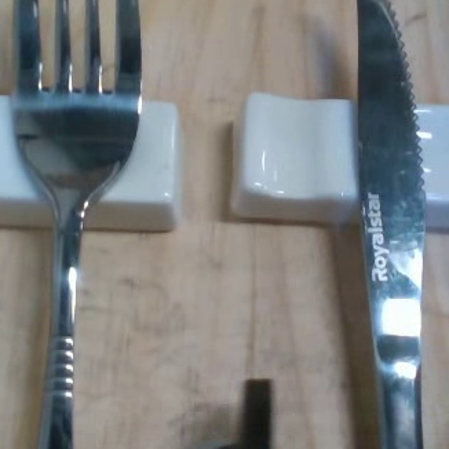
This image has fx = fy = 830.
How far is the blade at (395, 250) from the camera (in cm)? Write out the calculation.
True size ≈ 1.5 cm
Opposite edges: (365, 252), (421, 250)
Apparent size = √((421 − 365)² + (252 − 250)²) = 56 px
Depth = focal length × true size ÷ apparent size = 830 × 1.5 ÷ 56 = 22.2 cm
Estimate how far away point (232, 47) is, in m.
0.253
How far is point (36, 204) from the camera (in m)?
0.214
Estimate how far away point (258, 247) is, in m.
0.233
